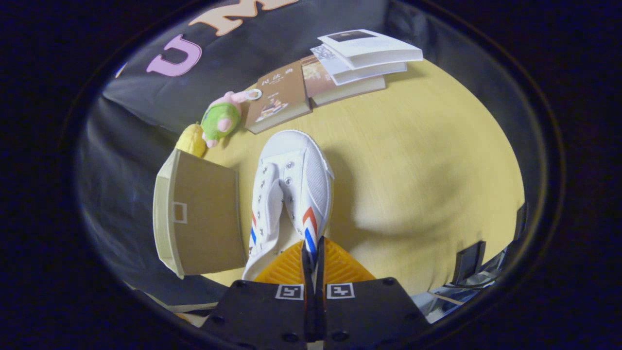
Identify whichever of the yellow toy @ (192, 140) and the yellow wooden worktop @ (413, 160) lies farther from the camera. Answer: In terms of distance to the camera, between the yellow toy @ (192, 140) and the yellow wooden worktop @ (413, 160) the larger belongs to the yellow toy.
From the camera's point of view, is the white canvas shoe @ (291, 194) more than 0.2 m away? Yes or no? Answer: no
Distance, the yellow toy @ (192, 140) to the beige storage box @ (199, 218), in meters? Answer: As the crow flies, the yellow toy @ (192, 140) to the beige storage box @ (199, 218) is 0.394 m.
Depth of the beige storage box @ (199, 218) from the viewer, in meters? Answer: The camera is separated from the beige storage box @ (199, 218) by 0.232 m.
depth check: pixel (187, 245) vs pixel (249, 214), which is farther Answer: For pixel (187, 245) versus pixel (249, 214), the deeper object is pixel (249, 214).
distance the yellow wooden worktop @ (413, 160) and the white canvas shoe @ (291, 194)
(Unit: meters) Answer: The straight-line distance between the yellow wooden worktop @ (413, 160) and the white canvas shoe @ (291, 194) is 0.196 m.
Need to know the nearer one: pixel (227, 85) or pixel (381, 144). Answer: Between pixel (381, 144) and pixel (227, 85), the nearer to the camera turns out to be pixel (381, 144).
